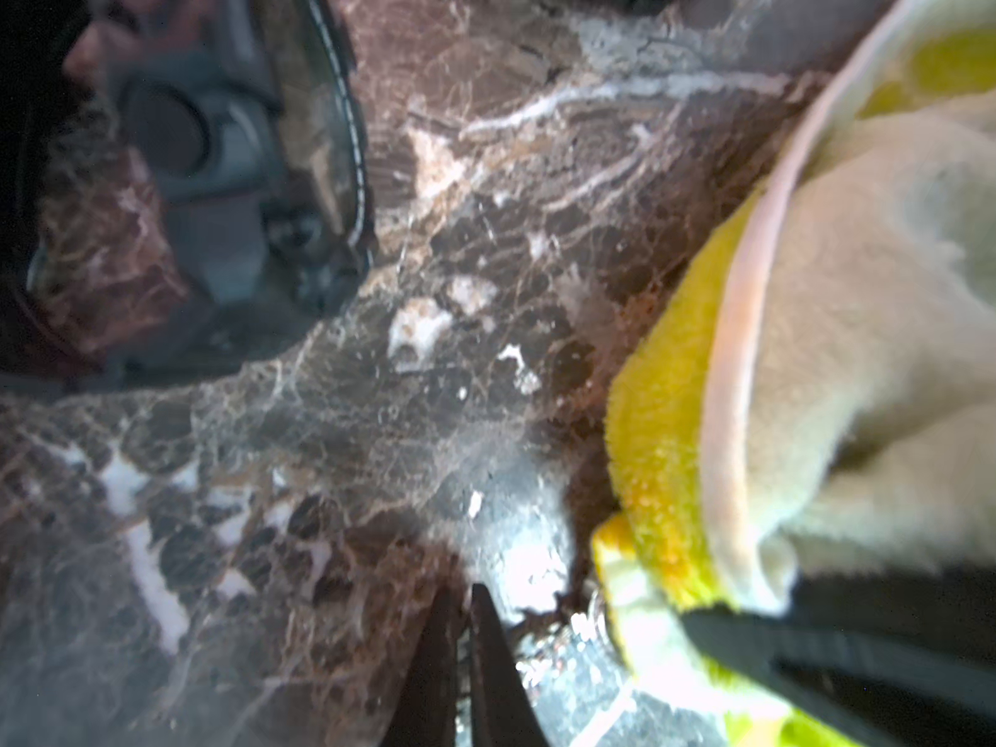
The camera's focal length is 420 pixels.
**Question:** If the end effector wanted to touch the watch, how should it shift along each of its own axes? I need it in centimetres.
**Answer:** Reaching the watch means the fingers travel 2.5 centimeters to the left, 9.3 centimeters up and 1.0 centimeters back.

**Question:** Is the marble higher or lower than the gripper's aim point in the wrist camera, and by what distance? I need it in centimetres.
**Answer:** To bring the jaws onto the marble vertically in the wrist view, the gripper should travel 1.8 centimeters up.

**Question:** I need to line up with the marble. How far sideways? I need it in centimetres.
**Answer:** The arm's lateral step to align the jaws with the marble is 4.9 centimeters to the left.

